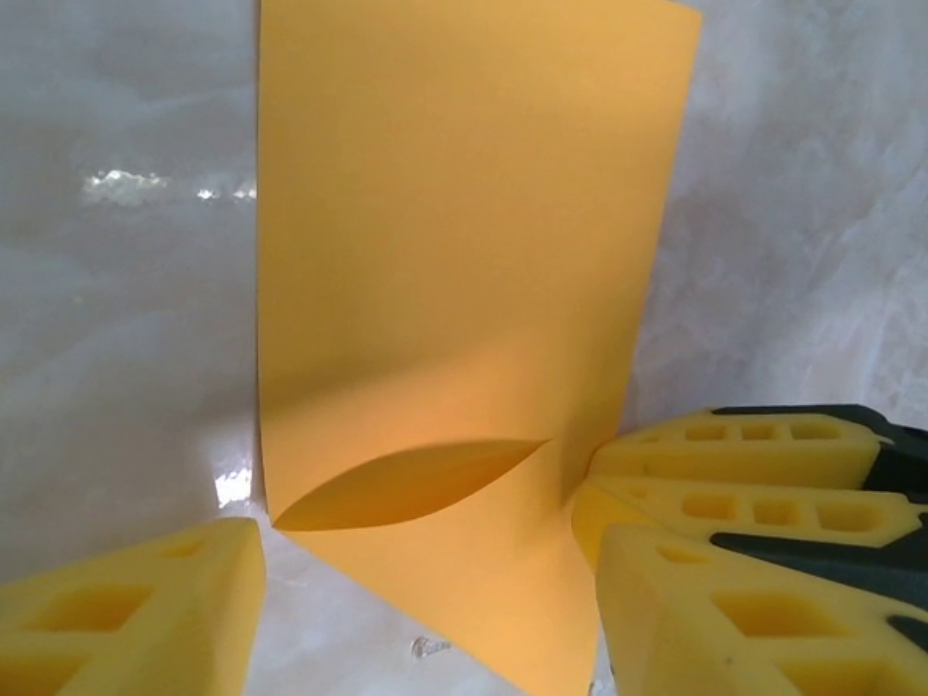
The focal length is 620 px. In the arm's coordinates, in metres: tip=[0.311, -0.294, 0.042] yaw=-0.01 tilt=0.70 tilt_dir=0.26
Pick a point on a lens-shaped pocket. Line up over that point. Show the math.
Lens-shaped pocket: at (406, 484)
Where the gripper would land: (343, 481)
Gap right in the picture ~ 0.014 m
Gap up in the picture ~ -0.005 m
Picture right, in the arm's axes = (cos(yaw), sin(yaw)) = (cos(-0.01), sin(-0.01)) = (1.000, -0.010)
Picture up, in the arm's axes = (-sin(yaw), cos(yaw)) = (0.010, 1.000)
Move = gap right * picture right + gap up * picture up = 0.014 * (1.000, -0.010) + (-0.005) * (0.010, 1.000) = (0.014, -0.005) m
New position = tip + move = (0.311, -0.294) + (0.014, -0.005) = (0.325, -0.299) m
Length of the move = sqrt(0.014**2 + (-0.005)**2) = 0.015 m
Lined up before the move (within 0.02 m)? 0.015 < 0.02, so yes
